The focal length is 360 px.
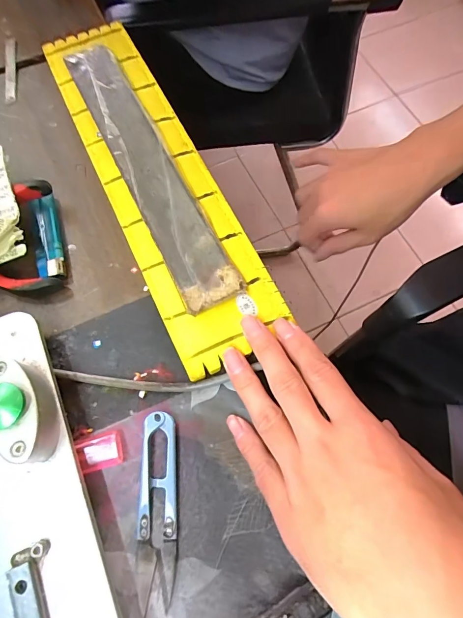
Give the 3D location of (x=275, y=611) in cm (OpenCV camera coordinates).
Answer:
(2.3, 15.7, 18.9)

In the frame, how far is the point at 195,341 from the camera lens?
242 millimetres

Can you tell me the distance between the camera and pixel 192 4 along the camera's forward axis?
39.9 cm

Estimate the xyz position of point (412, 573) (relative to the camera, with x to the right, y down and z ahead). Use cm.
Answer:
(6.7, 9.9, 13.6)

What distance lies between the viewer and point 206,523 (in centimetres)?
21.5

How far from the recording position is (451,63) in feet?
4.171

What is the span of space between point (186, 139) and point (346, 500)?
278mm

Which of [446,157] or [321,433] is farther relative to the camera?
[446,157]

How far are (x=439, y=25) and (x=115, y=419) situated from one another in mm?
1586

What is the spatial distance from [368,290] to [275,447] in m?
0.907

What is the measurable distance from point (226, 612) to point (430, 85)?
1428 mm

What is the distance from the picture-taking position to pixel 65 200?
301mm

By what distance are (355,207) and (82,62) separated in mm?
271

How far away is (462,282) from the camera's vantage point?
1.015 ft

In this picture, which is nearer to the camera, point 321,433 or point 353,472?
point 353,472

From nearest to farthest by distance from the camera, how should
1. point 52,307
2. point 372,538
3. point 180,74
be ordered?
point 372,538
point 52,307
point 180,74

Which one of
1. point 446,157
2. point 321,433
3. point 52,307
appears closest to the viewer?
point 321,433

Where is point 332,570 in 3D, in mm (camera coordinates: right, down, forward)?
(43, 110, 154)

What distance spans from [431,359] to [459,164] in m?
0.182

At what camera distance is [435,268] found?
1.045ft

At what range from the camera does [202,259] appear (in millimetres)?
257

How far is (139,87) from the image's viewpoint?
317 mm

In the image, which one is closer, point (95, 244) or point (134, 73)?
point (95, 244)
